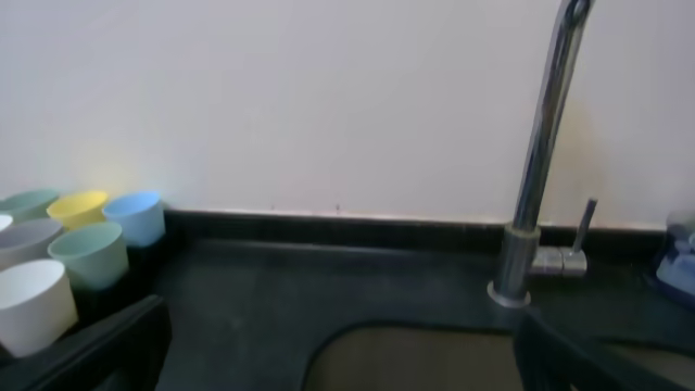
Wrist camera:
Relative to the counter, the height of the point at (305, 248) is zero centimetres.
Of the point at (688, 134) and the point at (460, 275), the point at (688, 134) is higher.
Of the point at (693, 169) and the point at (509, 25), the point at (693, 169) is lower.
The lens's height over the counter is thirty centimetres.
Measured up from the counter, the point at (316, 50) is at twenty-seven centimetres.
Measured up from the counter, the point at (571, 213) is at five centimetres.
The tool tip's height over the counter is twenty-three centimetres.
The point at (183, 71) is twenty-five centimetres above the counter.
